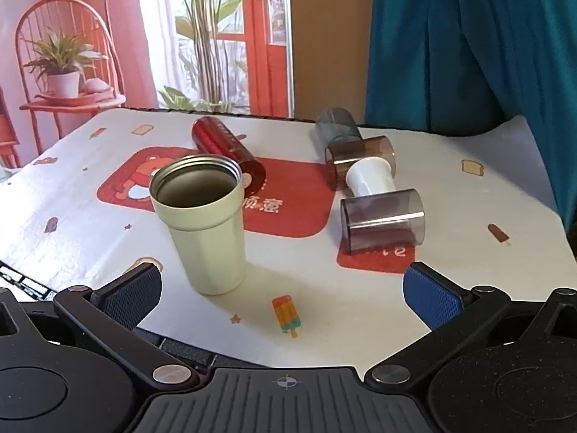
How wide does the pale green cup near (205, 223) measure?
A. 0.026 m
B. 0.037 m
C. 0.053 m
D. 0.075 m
D.
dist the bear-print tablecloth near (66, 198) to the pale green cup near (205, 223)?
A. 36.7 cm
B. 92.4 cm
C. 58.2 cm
A.
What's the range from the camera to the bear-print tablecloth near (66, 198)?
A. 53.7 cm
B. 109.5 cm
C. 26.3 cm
A.
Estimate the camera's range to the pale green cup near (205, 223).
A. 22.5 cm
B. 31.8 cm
B.
